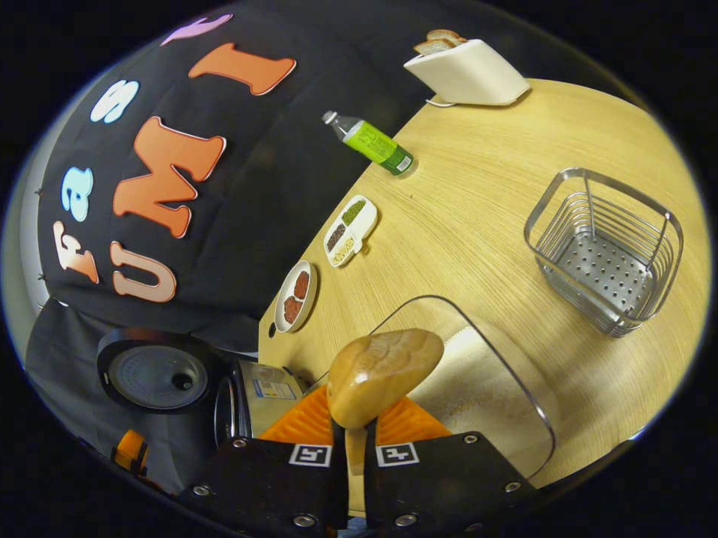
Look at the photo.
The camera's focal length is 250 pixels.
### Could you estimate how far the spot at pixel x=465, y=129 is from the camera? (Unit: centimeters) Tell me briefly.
In camera coordinates, the spot at pixel x=465, y=129 has a depth of 35.3 cm.

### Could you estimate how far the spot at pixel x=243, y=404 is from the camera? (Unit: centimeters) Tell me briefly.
In camera coordinates, the spot at pixel x=243, y=404 has a depth of 23.9 cm.

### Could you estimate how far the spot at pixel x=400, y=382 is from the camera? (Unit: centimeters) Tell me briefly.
In camera coordinates, the spot at pixel x=400, y=382 has a depth of 8.3 cm.

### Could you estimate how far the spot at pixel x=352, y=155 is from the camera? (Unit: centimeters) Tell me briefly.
In camera coordinates, the spot at pixel x=352, y=155 has a depth of 61.5 cm.

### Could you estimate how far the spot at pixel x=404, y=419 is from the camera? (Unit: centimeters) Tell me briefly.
In camera coordinates, the spot at pixel x=404, y=419 has a depth of 9.1 cm.

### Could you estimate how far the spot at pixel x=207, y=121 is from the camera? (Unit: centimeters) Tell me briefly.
In camera coordinates, the spot at pixel x=207, y=121 has a depth of 42.2 cm.

